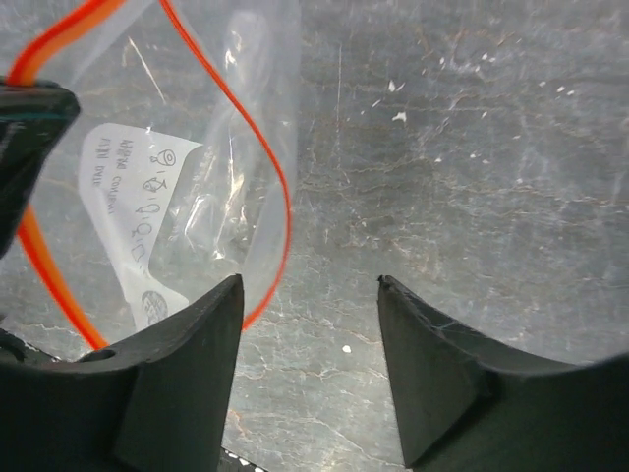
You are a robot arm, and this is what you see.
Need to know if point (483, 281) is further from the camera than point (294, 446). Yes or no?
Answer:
no
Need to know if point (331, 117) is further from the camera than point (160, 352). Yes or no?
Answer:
yes
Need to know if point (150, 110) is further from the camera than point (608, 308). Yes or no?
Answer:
yes
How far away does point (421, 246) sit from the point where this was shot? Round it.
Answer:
32 centimetres
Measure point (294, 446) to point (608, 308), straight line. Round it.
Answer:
29 centimetres
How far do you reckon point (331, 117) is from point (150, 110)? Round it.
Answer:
17 centimetres
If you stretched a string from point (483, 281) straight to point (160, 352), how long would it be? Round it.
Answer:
29 centimetres
